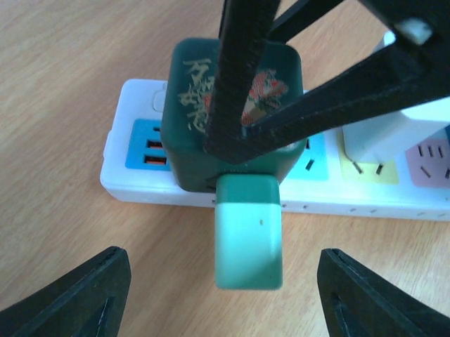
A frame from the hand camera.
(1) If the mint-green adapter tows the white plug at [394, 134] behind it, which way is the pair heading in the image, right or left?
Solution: Left
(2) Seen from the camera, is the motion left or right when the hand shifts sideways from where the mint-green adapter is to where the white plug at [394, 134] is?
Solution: Right
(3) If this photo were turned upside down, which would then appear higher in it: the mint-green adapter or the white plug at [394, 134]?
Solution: The mint-green adapter
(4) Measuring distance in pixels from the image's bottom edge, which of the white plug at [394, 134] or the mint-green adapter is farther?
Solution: The white plug
